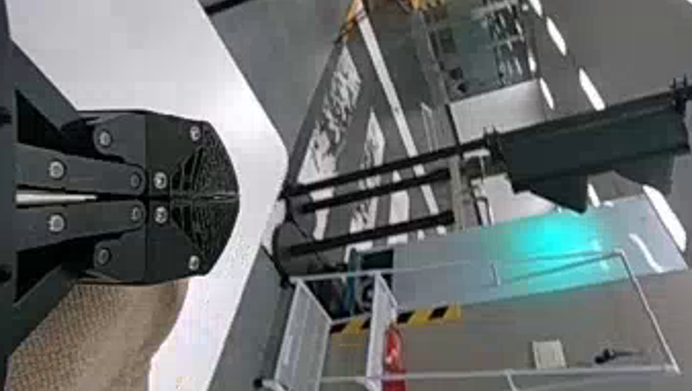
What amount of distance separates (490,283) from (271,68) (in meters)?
1.77

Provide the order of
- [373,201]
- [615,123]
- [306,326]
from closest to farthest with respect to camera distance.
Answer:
[615,123] → [306,326] → [373,201]

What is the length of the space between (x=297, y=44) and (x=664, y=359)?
282.9 centimetres

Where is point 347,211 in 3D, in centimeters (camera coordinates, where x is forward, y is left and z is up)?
(333.3, -1.7, -12.3)

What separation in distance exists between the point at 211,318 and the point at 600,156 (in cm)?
177.5

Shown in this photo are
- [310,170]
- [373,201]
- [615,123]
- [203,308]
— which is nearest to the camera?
[203,308]

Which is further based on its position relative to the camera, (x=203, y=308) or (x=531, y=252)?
(x=531, y=252)

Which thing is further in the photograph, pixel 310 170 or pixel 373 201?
pixel 373 201

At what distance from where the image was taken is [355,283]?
2.63 meters

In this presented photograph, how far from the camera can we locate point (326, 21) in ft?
12.83

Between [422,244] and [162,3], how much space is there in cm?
227.7

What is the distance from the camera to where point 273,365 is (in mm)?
2002

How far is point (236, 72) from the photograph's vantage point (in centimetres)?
67.4

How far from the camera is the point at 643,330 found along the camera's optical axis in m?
1.75

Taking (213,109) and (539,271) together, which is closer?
(213,109)

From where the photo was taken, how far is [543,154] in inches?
72.21

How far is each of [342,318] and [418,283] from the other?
49.1cm

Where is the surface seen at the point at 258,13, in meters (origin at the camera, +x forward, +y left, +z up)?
(2.751, 0.521, 1.107)

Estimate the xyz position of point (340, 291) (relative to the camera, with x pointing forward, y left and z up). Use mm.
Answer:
(2805, 25, -604)

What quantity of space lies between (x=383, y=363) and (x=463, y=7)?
872.1 centimetres

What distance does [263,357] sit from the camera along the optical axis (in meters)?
1.96

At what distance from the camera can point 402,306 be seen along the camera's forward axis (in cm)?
237.8

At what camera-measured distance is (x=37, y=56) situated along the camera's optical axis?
1.256ft
